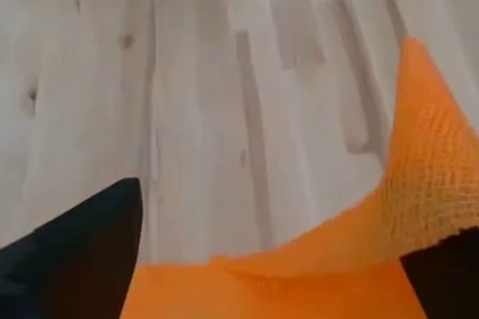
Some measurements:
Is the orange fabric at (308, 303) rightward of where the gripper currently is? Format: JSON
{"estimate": true}
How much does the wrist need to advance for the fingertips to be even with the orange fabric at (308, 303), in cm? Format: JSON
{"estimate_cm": 16.0}
